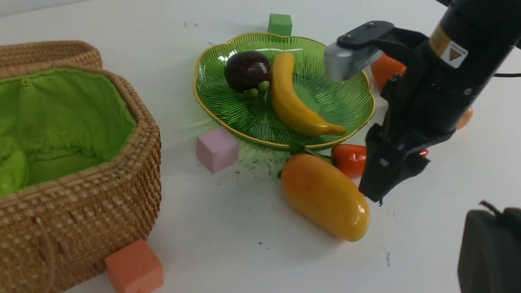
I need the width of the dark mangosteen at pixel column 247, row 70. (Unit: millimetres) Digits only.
61

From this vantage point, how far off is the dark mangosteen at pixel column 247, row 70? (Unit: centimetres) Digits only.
58.7

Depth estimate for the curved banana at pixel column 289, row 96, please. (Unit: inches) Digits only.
22.7

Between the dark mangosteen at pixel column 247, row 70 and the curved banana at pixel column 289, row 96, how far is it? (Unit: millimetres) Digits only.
66

